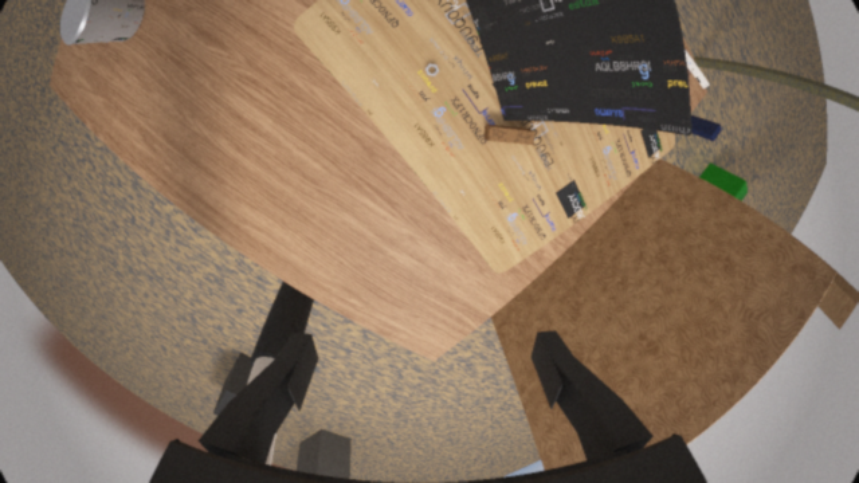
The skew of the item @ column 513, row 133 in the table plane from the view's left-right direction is 3 deg.
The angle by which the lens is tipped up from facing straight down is 30 deg.
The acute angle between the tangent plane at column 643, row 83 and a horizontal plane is 63 deg.
